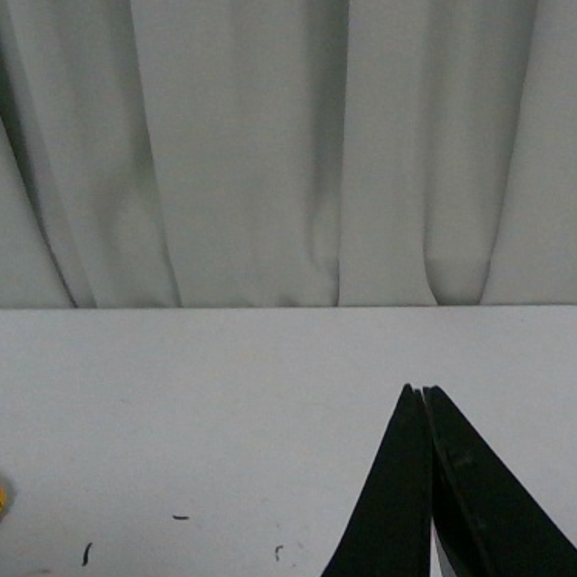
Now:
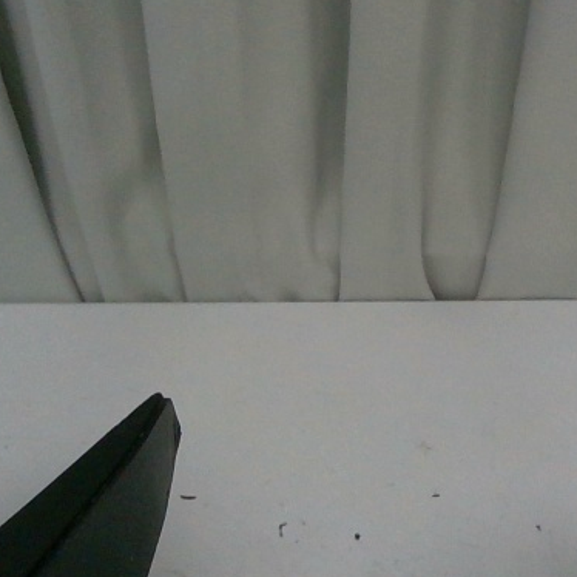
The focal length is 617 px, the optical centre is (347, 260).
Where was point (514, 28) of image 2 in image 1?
[521, 25]
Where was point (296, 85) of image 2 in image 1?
[293, 85]
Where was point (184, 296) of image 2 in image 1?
[179, 302]
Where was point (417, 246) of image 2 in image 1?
[419, 251]
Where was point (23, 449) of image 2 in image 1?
[10, 465]
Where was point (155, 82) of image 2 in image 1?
[145, 82]
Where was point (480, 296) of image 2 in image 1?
[484, 302]
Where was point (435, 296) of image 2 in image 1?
[438, 302]
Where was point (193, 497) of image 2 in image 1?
[185, 517]
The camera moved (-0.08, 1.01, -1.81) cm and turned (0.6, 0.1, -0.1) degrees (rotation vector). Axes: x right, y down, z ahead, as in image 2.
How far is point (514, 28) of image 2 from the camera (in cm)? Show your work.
In image 1: (521, 25)
Lens distortion: small
With the camera's turn undone = (521, 25) rotated by (-0.6, -0.1, 0.1) degrees = (520, 33)
Disparity in x = 520 - 514 = 6 px, too small to triangulate
Estimated depth ≈ 42.2 cm
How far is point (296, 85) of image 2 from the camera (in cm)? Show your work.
In image 1: (293, 85)
Lens distortion: small
With the camera's turn undone = (293, 85) rotated by (-0.6, -0.1, 0.1) degrees = (292, 92)
Disparity in y = 92 - 85 = 7 px, too small to triangulate
Estimated depth ≈ 43.5 cm
